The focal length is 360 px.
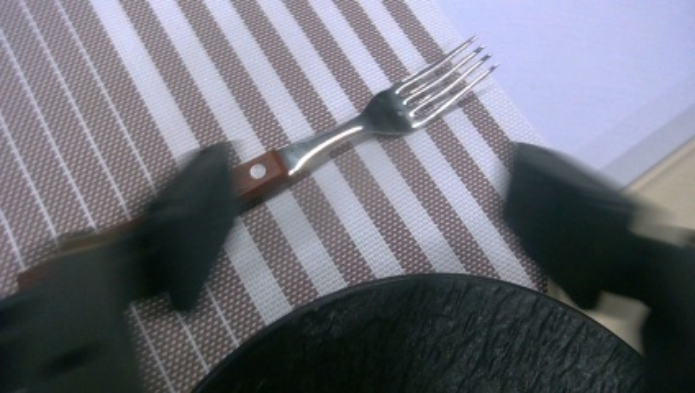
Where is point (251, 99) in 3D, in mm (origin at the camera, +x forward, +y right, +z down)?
(155, -41, -42)

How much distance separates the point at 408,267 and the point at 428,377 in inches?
1.59

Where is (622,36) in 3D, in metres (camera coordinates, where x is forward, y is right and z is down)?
(0.200, 0.157, -0.090)

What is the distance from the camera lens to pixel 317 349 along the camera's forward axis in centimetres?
11.5

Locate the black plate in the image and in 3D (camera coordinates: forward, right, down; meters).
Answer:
[426,336], at (0.121, 0.028, 0.048)

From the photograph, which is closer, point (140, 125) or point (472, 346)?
point (472, 346)

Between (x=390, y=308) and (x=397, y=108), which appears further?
(x=397, y=108)

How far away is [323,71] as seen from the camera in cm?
16.4

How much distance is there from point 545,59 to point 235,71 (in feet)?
0.52

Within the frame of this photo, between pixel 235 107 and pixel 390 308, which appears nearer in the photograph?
pixel 390 308

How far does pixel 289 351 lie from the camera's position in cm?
11.3

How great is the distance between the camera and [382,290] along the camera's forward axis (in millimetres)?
120

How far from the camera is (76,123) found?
14.1cm

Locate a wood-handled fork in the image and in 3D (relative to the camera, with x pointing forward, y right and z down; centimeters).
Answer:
(390, 112), at (16.2, 2.1, -3.8)

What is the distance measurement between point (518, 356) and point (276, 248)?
95mm

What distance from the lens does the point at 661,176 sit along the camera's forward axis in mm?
171

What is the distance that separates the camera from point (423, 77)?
0.559 ft

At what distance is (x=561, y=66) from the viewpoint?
7.34 inches

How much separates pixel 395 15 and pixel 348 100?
5.7cm
